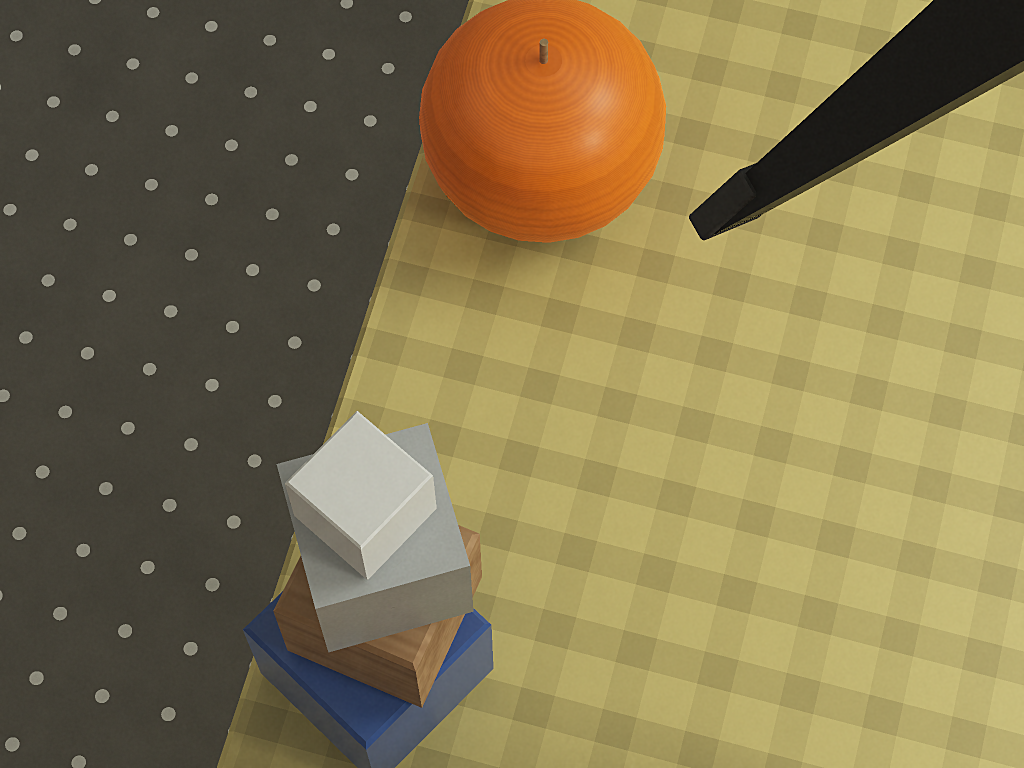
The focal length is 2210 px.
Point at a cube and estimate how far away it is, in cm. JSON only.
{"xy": [362, 494], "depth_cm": 51.2}
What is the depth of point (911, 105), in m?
0.387
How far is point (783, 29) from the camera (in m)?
0.735
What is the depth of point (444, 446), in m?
0.679
